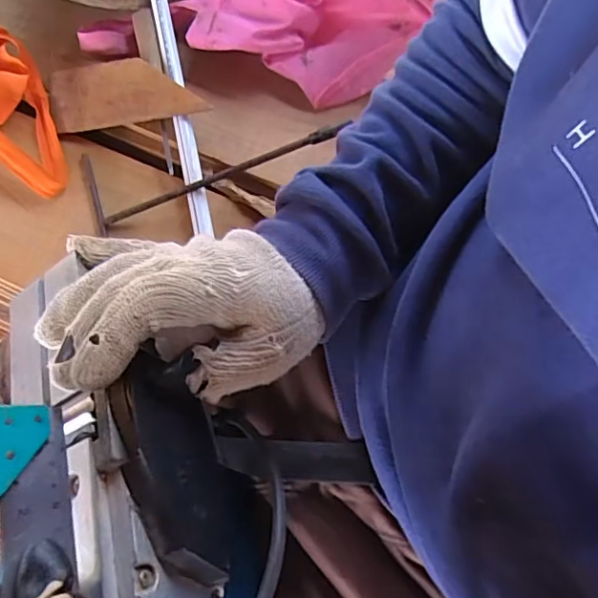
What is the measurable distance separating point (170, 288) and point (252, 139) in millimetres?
393

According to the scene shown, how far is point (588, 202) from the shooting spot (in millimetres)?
224

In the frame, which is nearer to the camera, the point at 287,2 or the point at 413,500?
the point at 413,500

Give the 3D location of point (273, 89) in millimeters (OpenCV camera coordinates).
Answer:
(-32, -251, 636)

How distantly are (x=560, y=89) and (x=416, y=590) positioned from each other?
274 millimetres

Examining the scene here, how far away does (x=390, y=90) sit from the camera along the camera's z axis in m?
0.367

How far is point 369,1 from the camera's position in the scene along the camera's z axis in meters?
0.609

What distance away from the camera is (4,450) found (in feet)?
0.820

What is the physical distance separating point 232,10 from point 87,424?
0.516m

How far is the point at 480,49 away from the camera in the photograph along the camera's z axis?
0.346 m

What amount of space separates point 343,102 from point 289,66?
0.247 ft

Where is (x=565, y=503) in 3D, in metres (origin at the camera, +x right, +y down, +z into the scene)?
(0.104, 0.080, 0.254)

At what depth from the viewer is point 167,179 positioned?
0.593 meters

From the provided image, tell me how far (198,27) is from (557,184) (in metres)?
0.515

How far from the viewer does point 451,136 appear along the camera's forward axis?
350 millimetres

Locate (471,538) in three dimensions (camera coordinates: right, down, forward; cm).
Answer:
(7.9, 11.1, 29.6)

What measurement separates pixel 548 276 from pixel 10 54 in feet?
2.001

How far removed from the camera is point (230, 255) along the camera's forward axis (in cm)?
30.1

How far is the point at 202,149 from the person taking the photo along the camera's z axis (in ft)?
1.975

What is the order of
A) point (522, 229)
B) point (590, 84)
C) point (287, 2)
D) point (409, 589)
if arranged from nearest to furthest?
point (590, 84) → point (522, 229) → point (409, 589) → point (287, 2)

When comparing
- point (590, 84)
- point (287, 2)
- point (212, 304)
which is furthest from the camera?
point (287, 2)

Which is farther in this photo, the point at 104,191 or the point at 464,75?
the point at 104,191

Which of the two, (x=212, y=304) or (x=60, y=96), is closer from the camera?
(x=212, y=304)
